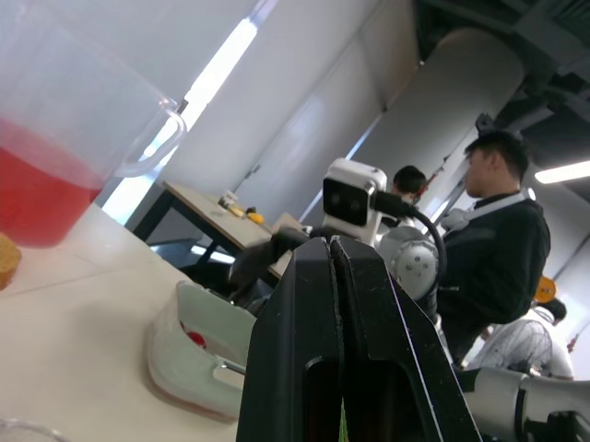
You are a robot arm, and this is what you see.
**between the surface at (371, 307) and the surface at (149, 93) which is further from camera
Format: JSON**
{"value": "surface at (149, 93)"}

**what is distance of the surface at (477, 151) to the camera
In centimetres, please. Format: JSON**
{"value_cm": 115.9}

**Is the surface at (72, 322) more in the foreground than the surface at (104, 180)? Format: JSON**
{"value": true}

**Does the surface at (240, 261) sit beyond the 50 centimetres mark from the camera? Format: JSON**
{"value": false}

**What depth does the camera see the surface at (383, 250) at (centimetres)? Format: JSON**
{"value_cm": 33.9}

